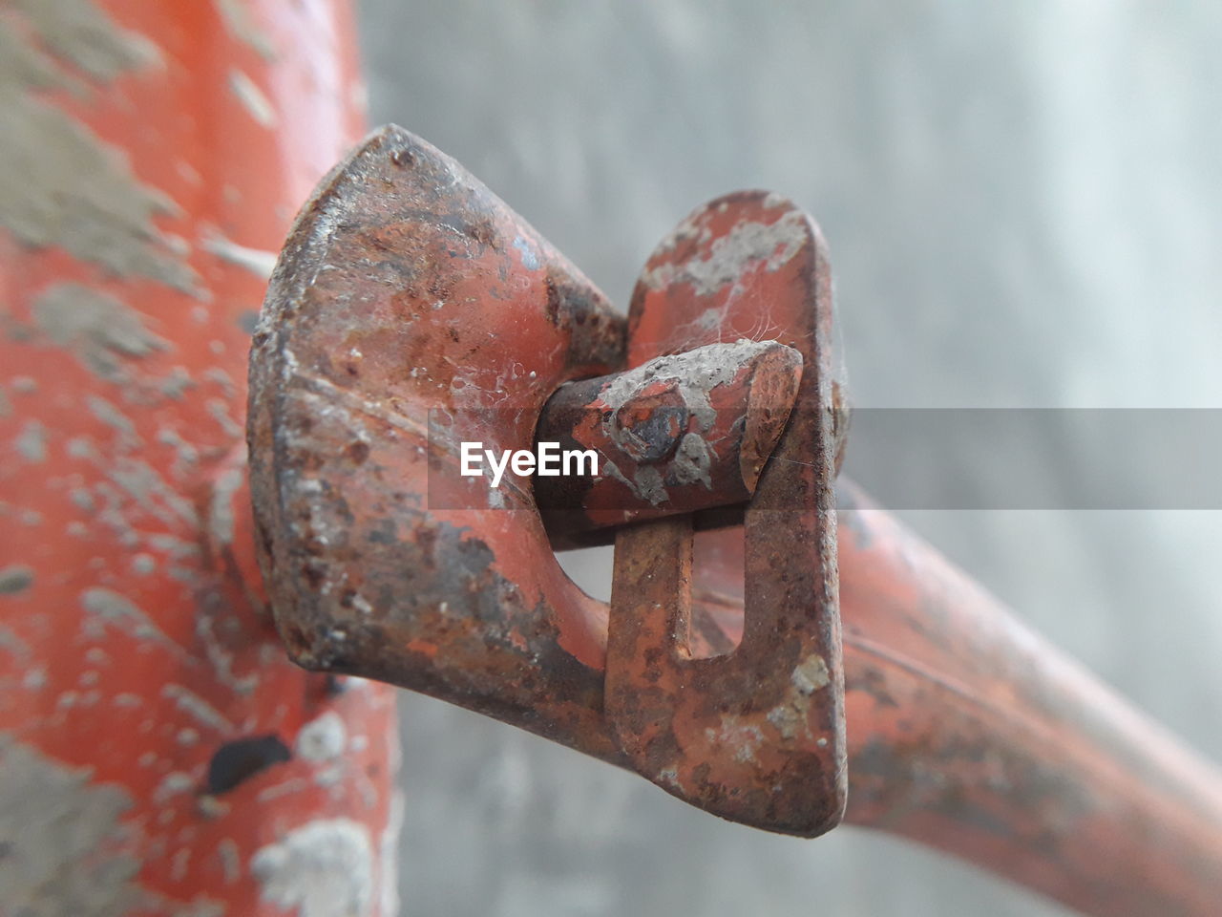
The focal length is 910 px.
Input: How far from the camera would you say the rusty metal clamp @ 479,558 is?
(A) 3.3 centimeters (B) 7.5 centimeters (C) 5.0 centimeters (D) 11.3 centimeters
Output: (D)
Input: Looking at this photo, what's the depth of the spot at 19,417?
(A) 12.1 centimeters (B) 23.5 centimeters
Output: (A)
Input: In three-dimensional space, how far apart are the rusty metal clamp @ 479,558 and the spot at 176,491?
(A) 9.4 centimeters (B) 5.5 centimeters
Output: (B)
